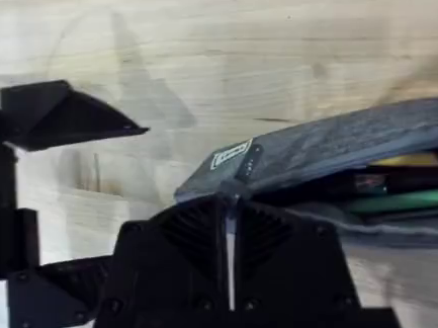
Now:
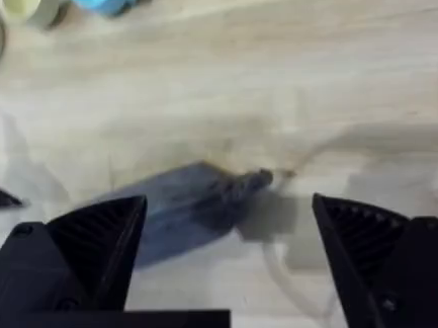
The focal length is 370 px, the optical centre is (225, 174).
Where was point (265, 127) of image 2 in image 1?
out of view
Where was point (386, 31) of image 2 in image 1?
out of view
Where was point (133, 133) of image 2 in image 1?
[349, 40]
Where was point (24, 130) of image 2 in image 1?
[193, 29]
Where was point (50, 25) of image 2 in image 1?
out of view
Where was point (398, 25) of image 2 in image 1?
out of view
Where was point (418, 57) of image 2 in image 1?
out of view
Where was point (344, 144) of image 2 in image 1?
out of view
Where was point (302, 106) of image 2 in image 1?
out of view
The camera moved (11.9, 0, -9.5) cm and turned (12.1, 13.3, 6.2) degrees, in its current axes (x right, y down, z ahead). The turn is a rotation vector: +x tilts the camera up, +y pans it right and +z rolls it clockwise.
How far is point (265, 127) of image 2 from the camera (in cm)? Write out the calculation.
In image 1: out of view, so can't triangulate
Depth by eye ≈ 37.3 cm
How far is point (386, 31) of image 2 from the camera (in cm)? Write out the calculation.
In image 1: out of view, so can't triangulate
Depth by eye ≈ 34.8 cm
